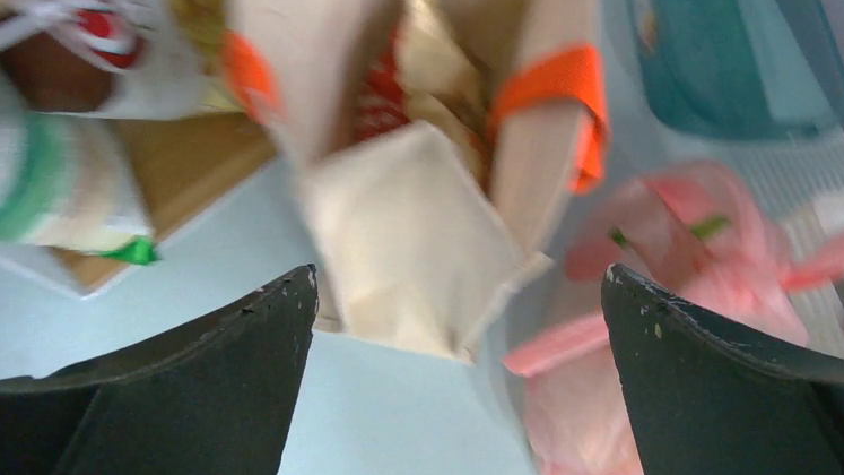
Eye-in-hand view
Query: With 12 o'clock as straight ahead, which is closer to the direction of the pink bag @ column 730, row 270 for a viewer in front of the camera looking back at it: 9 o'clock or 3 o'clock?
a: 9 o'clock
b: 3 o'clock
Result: a
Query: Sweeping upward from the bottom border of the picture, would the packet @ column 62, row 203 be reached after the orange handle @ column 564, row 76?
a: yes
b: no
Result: b
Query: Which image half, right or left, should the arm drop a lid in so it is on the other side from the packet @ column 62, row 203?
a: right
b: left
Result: a
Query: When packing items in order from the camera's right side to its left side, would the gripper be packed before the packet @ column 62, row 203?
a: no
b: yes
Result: b
